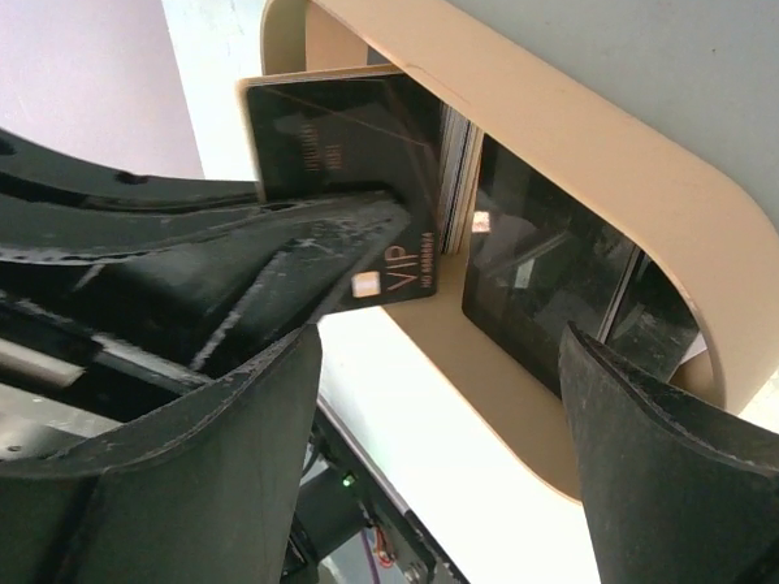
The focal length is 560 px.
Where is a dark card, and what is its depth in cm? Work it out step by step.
Pixel: (345, 129)
Endpoints: (265, 196), (439, 181)
Apparent span = √((439 - 265)² + (196 - 181)²) = 175 px
Real span ≈ 5.4 cm
Distance from the camera = focal length · real span / apparent span = 560 · 5.4 / 175 = 17.3 cm
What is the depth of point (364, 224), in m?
0.172
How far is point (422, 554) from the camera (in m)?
0.443
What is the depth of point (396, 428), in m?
0.394
